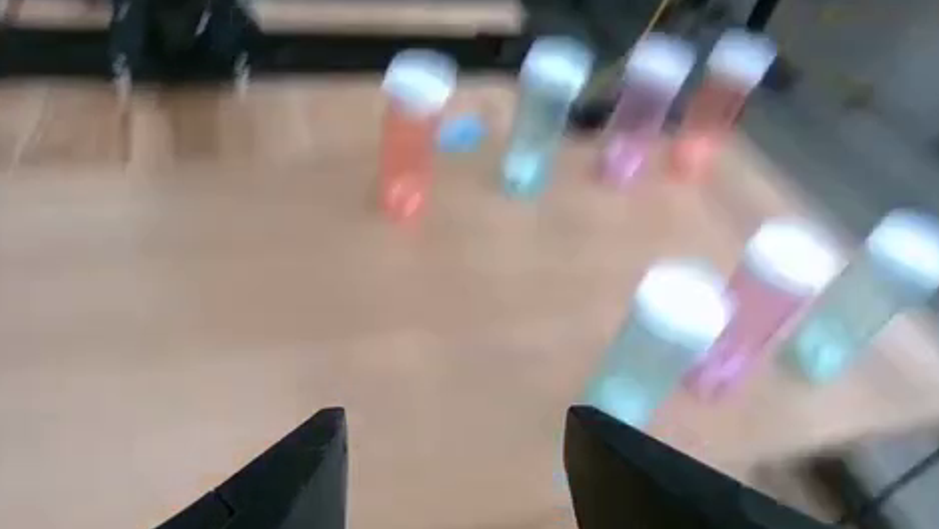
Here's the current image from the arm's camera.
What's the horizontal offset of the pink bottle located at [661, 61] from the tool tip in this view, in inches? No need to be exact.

right: 4 inches

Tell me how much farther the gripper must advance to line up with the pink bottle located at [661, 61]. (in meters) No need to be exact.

0.22 meters

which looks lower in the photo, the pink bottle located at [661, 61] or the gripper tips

the gripper tips

